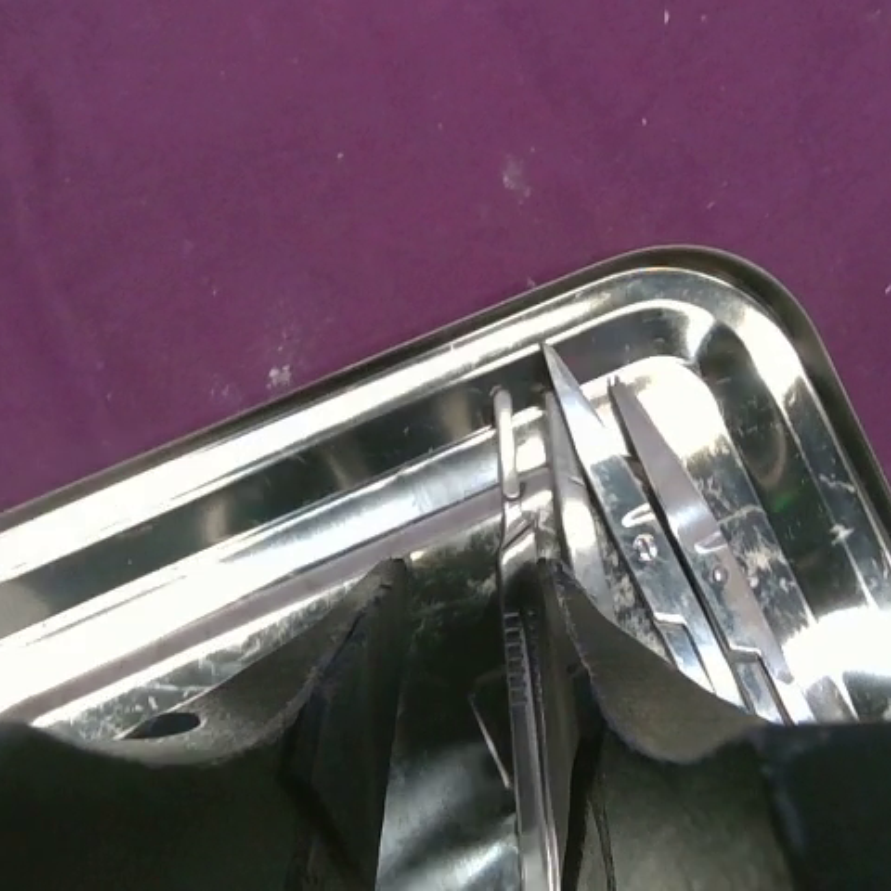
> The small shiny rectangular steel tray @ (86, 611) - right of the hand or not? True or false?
False.
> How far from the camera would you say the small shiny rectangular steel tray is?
148 millimeters.
